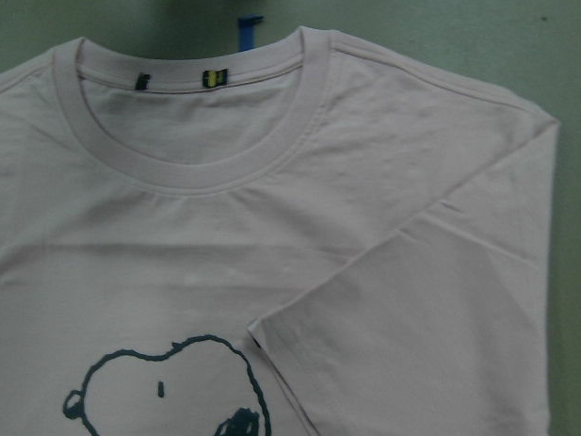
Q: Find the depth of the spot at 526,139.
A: 252 mm
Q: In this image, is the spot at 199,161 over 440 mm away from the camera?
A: nope
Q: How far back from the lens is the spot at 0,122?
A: 299 mm
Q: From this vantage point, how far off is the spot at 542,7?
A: 267 mm
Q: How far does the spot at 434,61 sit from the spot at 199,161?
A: 159 mm
